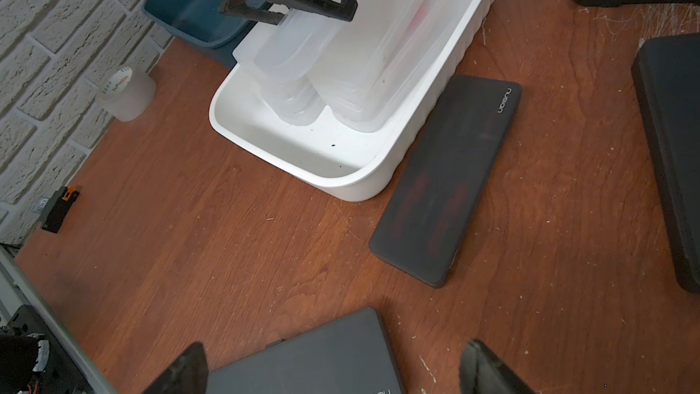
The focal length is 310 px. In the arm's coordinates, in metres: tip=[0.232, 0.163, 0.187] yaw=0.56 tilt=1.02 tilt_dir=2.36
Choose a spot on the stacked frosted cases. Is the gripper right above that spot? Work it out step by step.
Stacked frosted cases: at (359, 72)
Going straight down, the gripper lands at: (413, 367)
Offset right in the image ≈ -0.016 m
Offset up in the image ≈ 0.233 m
Image right, in the arm's axes = (cos(yaw), sin(yaw)) = (cos(0.56), sin(0.56)) = (0.847, 0.531)
Image up, in the arm's axes = (-sin(yaw), cos(yaw)) = (-0.531, 0.847)
Move = offset right × image right + offset up × image up = -0.016 × (0.847, 0.531) + 0.233 × (-0.531, 0.847) = (-0.137, 0.189) m
New position = tip + move = (0.232, 0.163) + (-0.137, 0.189) = (0.095, 0.352) m
Distance to move = √((-0.137)² + 0.189²) = 0.233 m
Lined up (within 0.02 m)? 0.233 ≥ 0.02, so no
